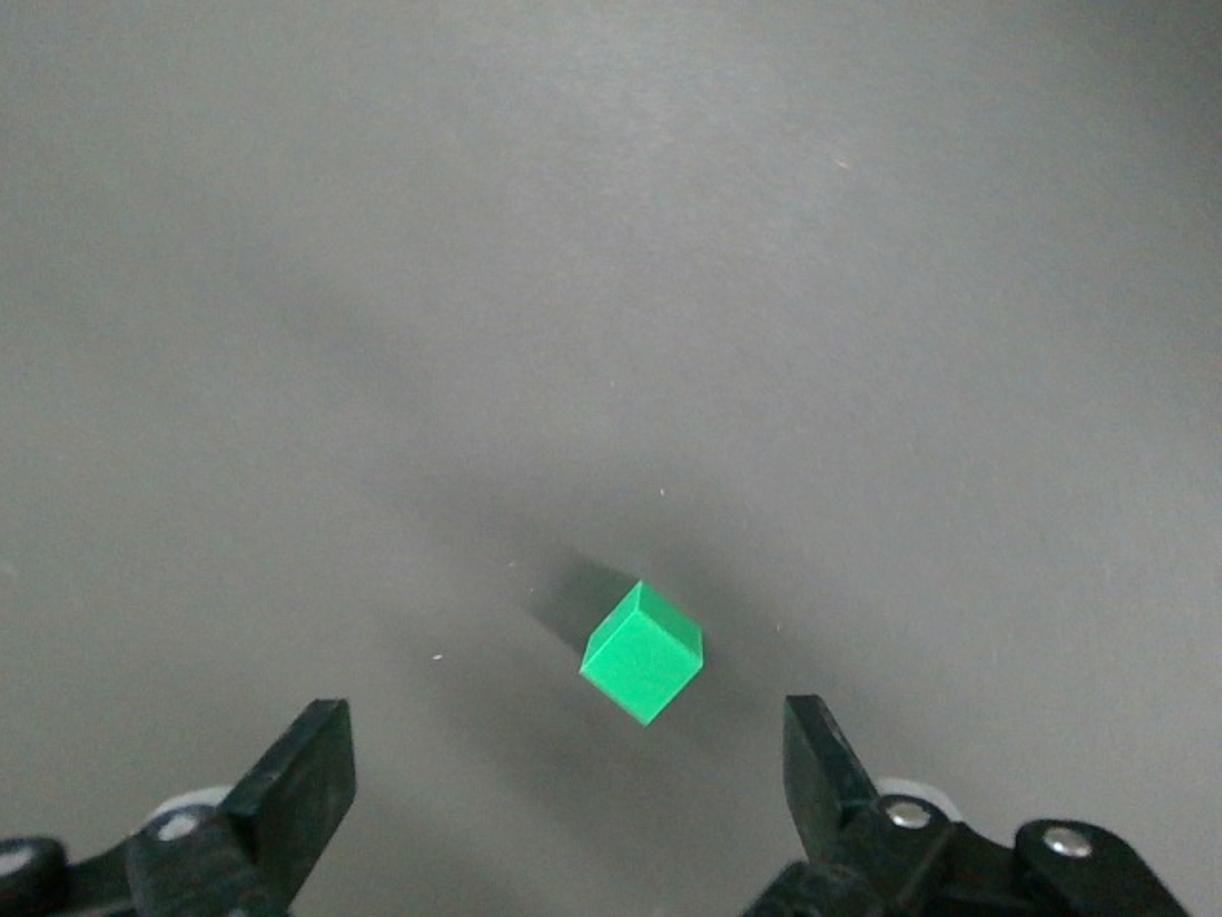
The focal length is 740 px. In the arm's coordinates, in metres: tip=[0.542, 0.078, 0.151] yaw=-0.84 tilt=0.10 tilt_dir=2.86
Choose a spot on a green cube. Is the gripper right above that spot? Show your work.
Green cube: pixel (646, 650)
Going straight down, the gripper lands at: (623, 564)
Offset right in the picture ≈ 0.011 m
Offset up in the picture ≈ -0.025 m
Picture right, in the arm's axes = (cos(yaw), sin(yaw)) = (cos(-0.84), sin(-0.84)) = (0.667, -0.745)
Picture up, in the arm's axes = (-sin(yaw), cos(yaw)) = (0.745, 0.667)
Move = offset right × picture right + offset up × picture up = 0.011 × (0.667, -0.745) + (-0.025) × (0.745, 0.667) = (-0.011, -0.025) m
New position = tip + move = (0.542, 0.078) + (-0.011, -0.025) = (0.531, 0.053) m
Length of the move = √((-0.011)² + (-0.025)²) = 0.027 m
Lined up (within 0.02 m)? 0.027 ≥ 0.02, so no
